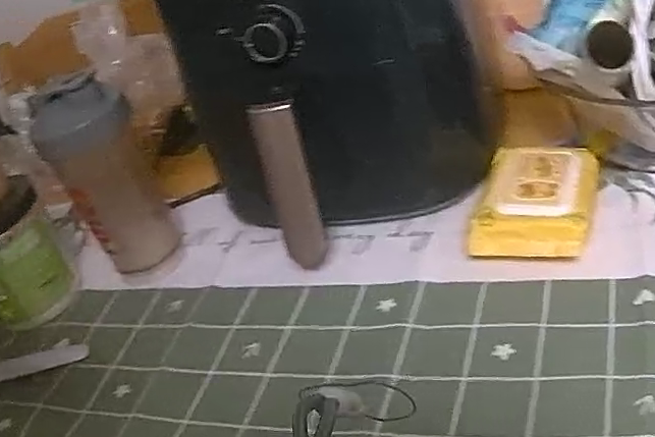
To close the gap between the black air fryer at column 321, row 35 and the shaker bottle at column 84, row 121 by moving only the shaker bottle at column 84, row 121, which way should the arm slide it in the image, left or right?
A) left B) right
B
In a y-up frame laid over the photo, is the y component of the offset vector from the black air fryer at column 321, row 35 toward the shaker bottle at column 84, row 121 negative or positive?
A) negative B) positive
A
Camera's view: is leftward or rightward the way to push the black air fryer at column 321, row 35 so it ends up touching the shaker bottle at column 84, row 121?
A) rightward B) leftward
B
If the robot collected items in top-down order as shown in the photo, which of the black air fryer at column 321, row 35 or the shaker bottle at column 84, row 121 would be collected earlier?
A) the shaker bottle B) the black air fryer
B
